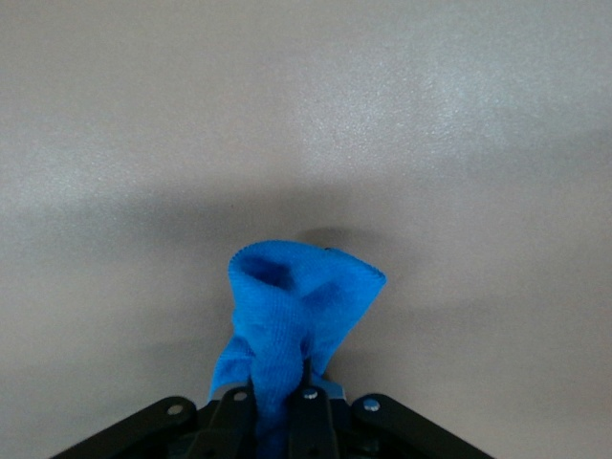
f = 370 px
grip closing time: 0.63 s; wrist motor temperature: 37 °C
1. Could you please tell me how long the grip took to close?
0.63 s
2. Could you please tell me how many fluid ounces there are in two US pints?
There are 32 US fluid ounces in two US pints.
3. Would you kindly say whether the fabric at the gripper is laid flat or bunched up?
Bunched up
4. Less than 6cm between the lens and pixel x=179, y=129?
no
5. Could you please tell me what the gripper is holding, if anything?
The gripper is holding a piece of soft fabric.
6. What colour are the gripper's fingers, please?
The gripper's fingers are black.
